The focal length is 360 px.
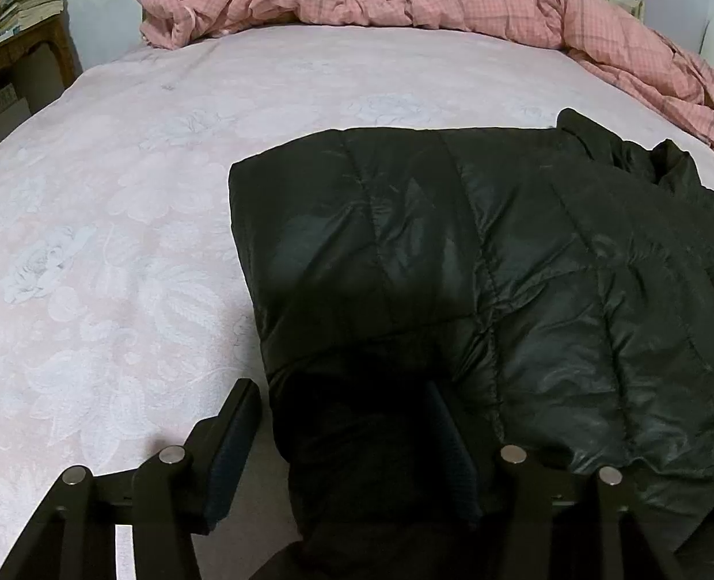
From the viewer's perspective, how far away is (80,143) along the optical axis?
258 mm

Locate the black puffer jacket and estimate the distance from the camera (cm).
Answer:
[541, 268], 12.0 cm

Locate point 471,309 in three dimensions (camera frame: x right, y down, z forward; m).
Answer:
(0.038, 0.006, 0.113)

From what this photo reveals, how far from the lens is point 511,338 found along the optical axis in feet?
0.361

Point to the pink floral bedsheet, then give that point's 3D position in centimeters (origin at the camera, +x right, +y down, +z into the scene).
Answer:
(81, 255), at (-16.3, -2.1, 16.3)

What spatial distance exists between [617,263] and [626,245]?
16mm

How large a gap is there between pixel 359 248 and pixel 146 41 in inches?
34.21

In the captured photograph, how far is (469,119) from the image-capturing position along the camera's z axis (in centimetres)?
27.7

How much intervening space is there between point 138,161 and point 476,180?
0.798ft

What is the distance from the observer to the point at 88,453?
0.317ft

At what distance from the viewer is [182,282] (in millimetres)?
154

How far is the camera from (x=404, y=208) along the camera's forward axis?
12.4 centimetres

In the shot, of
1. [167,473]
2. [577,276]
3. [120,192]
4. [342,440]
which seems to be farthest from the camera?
[120,192]

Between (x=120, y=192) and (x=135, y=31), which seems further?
(x=135, y=31)

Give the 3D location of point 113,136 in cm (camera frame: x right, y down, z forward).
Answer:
(-23.2, -15.0, 25.8)

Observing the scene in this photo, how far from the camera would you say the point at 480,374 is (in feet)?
0.346

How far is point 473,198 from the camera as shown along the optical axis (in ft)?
0.432

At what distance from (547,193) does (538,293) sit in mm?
56
